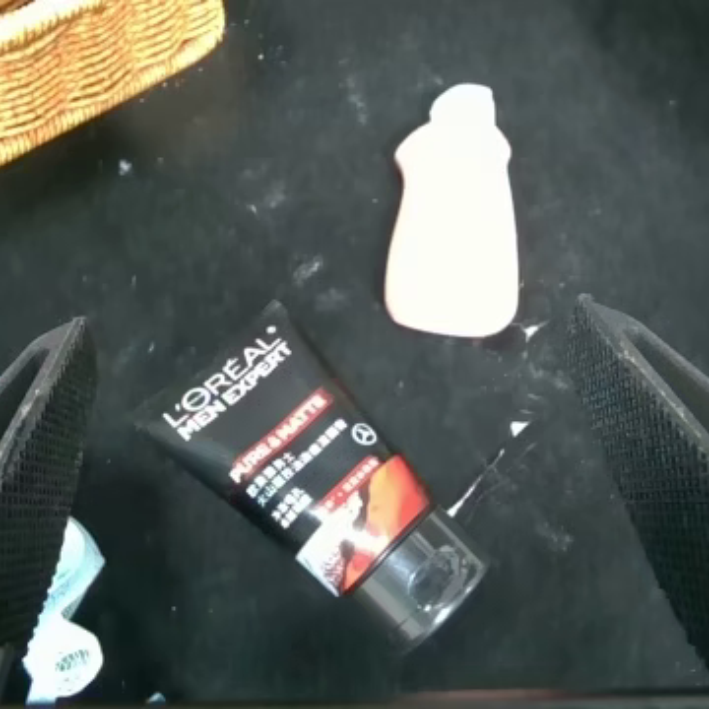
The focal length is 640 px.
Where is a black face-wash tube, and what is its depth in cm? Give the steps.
Pixel: (262, 426)
Endpoints: (209, 365), (427, 637)
Size in pixels = sqrt((427 - 209)^2 + (637 - 365)^2) = 349 px
Real size: about 12.2 cm
Distance from the camera = focal length * real size / size in pixels = 640 * 12.2 / 349 = 22.4 cm
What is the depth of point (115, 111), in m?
0.274
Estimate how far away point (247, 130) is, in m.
0.284
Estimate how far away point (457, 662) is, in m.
0.240
